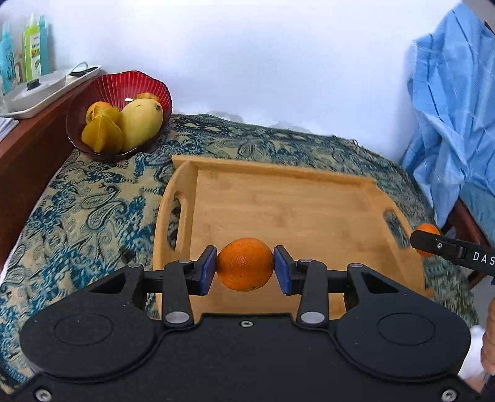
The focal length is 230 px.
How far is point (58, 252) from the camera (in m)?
0.217
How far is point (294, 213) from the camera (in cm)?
32.5
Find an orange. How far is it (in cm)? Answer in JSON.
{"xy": [244, 263], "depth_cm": 13.0}
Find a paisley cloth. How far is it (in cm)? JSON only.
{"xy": [92, 222], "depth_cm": 25.4}
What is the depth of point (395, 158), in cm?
72.5
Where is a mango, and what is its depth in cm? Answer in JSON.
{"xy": [141, 119], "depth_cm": 33.9}
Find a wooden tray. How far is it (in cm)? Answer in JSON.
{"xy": [327, 216], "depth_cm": 33.3}
